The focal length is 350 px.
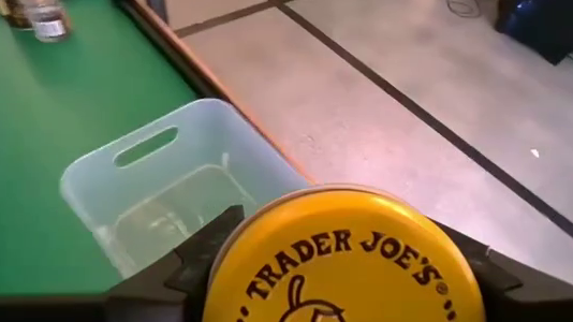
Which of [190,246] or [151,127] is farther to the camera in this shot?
[151,127]

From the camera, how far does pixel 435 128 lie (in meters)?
1.697

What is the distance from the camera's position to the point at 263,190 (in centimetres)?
33.5

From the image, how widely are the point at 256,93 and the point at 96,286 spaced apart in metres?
1.421

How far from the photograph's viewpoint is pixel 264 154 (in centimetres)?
30.1

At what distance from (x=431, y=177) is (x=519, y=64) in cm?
121.6

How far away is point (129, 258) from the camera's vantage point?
0.293m

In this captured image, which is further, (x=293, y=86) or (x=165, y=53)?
(x=293, y=86)

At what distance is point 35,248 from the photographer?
0.940 ft

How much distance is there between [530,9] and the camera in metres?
2.174

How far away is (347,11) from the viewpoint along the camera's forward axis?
2183mm

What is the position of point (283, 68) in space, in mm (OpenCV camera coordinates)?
(-14, -473, 1772)

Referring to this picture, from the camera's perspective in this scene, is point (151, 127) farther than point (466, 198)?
No

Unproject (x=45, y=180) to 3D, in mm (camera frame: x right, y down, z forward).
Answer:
(-229, 19, 323)

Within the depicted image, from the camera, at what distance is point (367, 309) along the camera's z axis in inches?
2.23

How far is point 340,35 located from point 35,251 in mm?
1975

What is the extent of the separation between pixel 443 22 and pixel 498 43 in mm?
371
